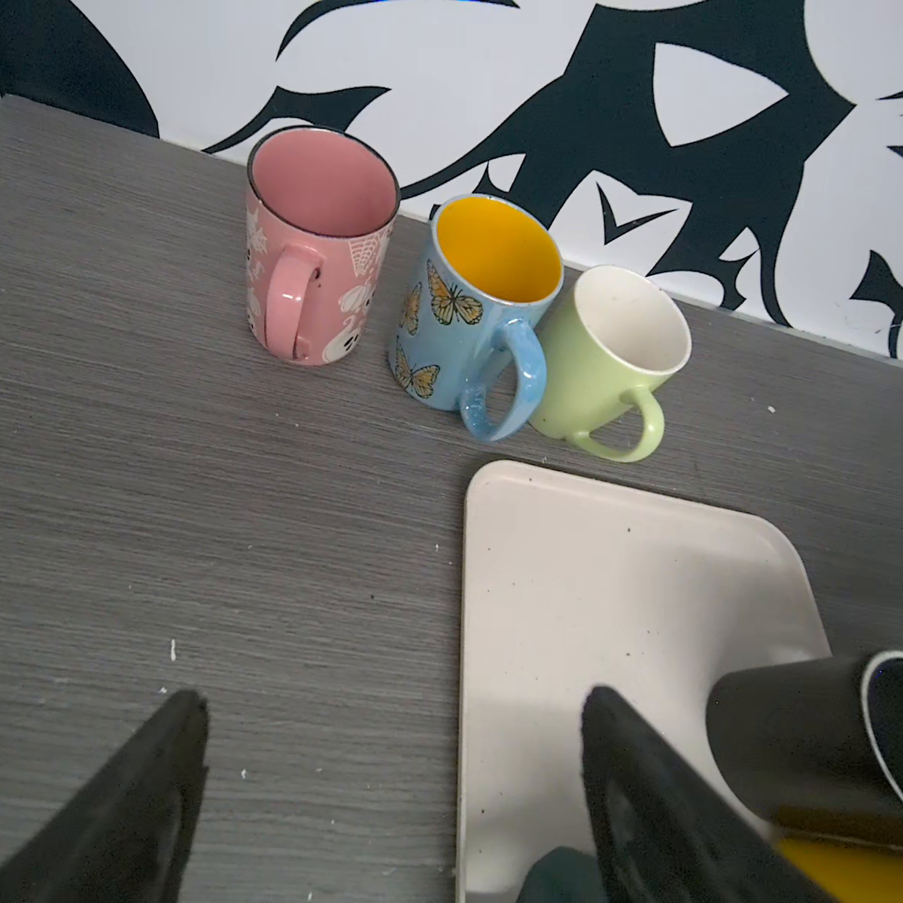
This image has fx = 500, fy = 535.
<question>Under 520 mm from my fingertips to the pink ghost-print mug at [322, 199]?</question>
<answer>Yes</answer>
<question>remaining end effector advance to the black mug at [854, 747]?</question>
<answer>Along the tool axis, the black mug at [854, 747] sits beyond the tool tip by 85 mm.</answer>
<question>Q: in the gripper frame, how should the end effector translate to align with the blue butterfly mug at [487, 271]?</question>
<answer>For a straight-on approach to the blue butterfly mug at [487, 271], shift the end effector 73 mm to the right and 24 mm up.</answer>
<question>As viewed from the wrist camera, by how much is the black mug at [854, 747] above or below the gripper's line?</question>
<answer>In the wrist camera image, the vertical offset of the black mug at [854, 747] from the gripper's pointing line is 143 mm down.</answer>
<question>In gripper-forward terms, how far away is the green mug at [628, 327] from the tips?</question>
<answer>The remaining forward travel before the fingers are even with the green mug at [628, 327] is 290 mm.</answer>
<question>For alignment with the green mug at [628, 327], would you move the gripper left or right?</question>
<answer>To grasp the green mug at [628, 327], the jaws have to slide right.</answer>
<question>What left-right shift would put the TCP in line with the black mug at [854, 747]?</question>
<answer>The off-center distance of the black mug at [854, 747] from the gripper centerline is 220 mm to the right.</answer>
